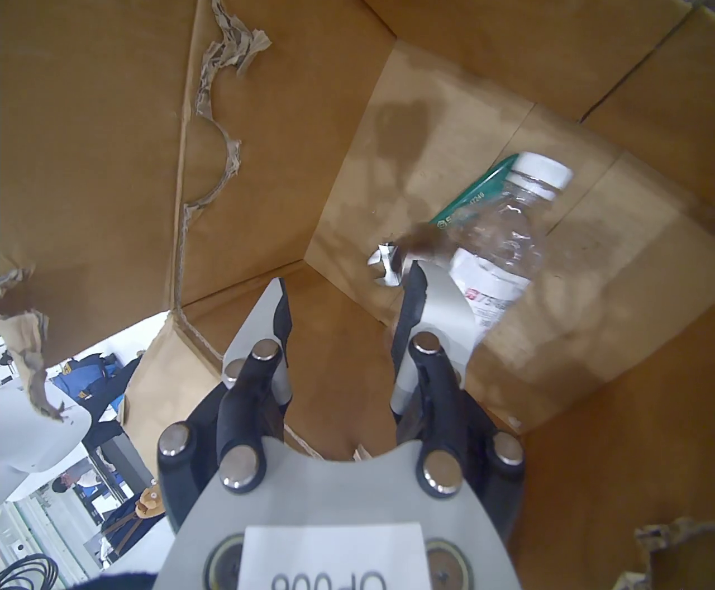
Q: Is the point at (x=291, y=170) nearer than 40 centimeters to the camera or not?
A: Yes.
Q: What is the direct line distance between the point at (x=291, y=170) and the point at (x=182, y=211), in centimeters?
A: 8.3 centimeters.
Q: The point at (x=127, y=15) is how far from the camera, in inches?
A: 3.0 inches.
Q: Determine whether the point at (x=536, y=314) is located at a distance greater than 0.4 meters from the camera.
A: No.
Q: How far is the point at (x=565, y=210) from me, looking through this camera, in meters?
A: 0.173 meters.
